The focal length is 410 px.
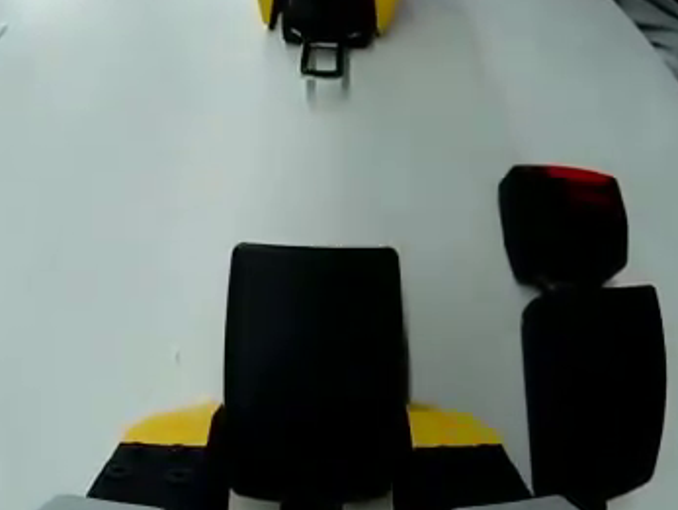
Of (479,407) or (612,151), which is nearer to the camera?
(479,407)

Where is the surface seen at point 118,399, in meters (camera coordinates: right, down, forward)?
(-0.075, 0.052, 0.123)

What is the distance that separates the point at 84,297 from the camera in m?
0.137

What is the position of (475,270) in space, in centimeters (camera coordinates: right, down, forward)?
(5.2, 0.7, 15.2)

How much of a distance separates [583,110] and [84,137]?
27.1cm

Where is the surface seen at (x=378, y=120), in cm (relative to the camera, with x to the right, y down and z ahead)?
(1.9, -6.1, 18.2)

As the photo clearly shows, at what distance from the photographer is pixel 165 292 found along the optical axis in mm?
141

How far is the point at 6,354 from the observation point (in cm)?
12.3

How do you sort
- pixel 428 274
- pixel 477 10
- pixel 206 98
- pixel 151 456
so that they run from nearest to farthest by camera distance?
pixel 151 456
pixel 428 274
pixel 206 98
pixel 477 10

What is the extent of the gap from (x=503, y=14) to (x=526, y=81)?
7.5cm

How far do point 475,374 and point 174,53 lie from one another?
0.713 ft

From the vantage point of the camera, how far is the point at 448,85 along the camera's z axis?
0.197 meters

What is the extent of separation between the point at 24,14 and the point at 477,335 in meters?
0.396

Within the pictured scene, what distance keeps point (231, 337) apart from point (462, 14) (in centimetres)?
24.5

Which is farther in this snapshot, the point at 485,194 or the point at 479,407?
the point at 485,194

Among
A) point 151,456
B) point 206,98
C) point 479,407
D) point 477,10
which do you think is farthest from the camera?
point 477,10

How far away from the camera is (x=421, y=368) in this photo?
136 millimetres

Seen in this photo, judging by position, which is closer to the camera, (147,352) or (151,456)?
(151,456)

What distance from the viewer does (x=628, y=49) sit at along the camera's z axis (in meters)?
0.240

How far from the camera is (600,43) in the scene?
237mm

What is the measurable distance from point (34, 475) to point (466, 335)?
0.167 metres

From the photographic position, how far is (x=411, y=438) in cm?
9.0

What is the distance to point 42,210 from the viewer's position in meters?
0.151
